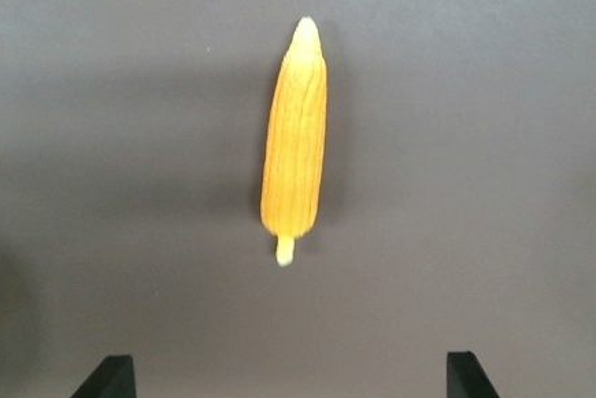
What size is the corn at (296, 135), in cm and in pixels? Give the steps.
Real size: about 21.2 cm
Endpoints: (283, 265), (308, 18)
Size in pixels = sqrt((308 - 283)^2 + (265 - 18)^2) = 248 px
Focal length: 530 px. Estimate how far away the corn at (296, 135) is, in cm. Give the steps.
Depth = focal length * real size / size in pixels = 530 * 21.2 / 248 = 45.3 cm
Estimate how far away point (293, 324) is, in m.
0.517
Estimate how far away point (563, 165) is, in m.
0.467
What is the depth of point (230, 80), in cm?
45.9
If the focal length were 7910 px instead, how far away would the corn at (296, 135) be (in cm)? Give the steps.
Depth = focal length * real size / size in pixels = 7910 * 21.2 / 248 = 676.2 cm
